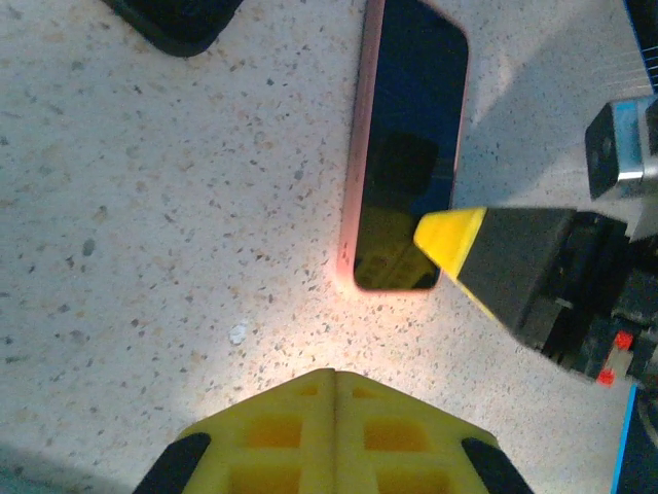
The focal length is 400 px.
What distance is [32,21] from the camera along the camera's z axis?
0.112 m

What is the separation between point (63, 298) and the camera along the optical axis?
0.122 metres

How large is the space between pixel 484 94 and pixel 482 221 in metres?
0.126

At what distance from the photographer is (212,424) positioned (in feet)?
0.217

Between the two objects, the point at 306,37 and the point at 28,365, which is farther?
the point at 306,37

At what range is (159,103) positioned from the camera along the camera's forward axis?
135 mm

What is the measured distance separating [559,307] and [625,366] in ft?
0.111

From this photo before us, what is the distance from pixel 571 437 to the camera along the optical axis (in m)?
0.428

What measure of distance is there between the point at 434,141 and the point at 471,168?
0.192ft

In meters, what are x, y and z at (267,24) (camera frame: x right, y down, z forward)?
(-0.024, -0.088, 0.158)

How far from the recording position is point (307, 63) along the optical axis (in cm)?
17.2

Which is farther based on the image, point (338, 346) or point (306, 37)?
point (338, 346)

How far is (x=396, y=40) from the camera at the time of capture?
7.53 inches

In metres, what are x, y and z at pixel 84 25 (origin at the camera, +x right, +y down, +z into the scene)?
(-0.074, -0.067, 0.119)

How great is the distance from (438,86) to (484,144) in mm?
73

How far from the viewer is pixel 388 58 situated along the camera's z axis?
189 millimetres

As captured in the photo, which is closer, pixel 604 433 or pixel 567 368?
pixel 567 368

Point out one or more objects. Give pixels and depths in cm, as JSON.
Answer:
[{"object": "phone", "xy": [409, 124], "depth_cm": 20.1}, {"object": "black slab", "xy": [175, 21], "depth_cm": 12.7}]
